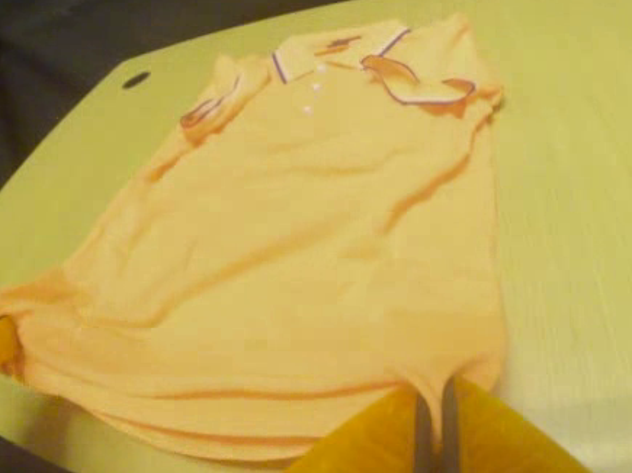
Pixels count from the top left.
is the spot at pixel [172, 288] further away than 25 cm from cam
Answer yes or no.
Yes.

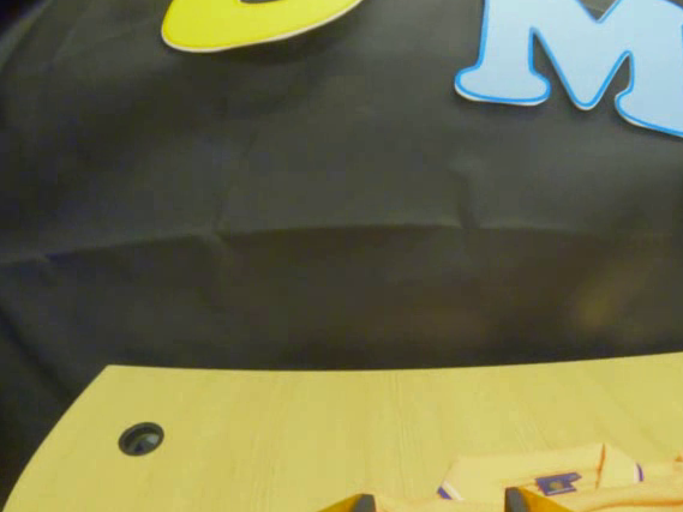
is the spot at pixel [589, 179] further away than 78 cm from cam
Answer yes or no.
No.

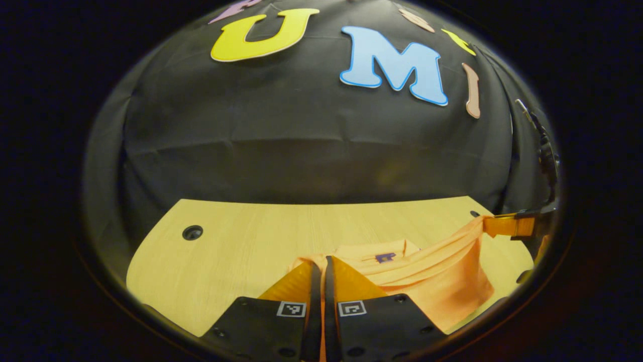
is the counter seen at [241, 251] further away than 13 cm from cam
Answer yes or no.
Yes.

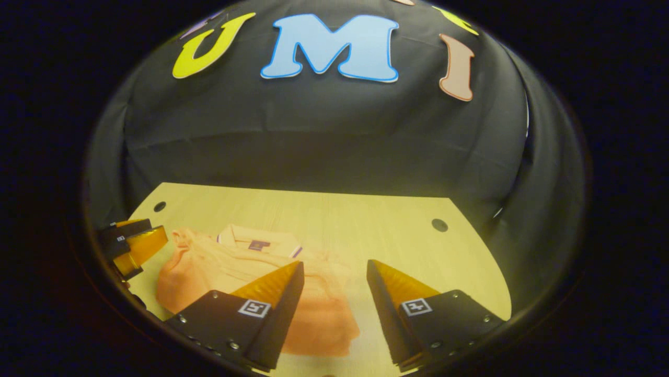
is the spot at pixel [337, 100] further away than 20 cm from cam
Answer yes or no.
Yes.

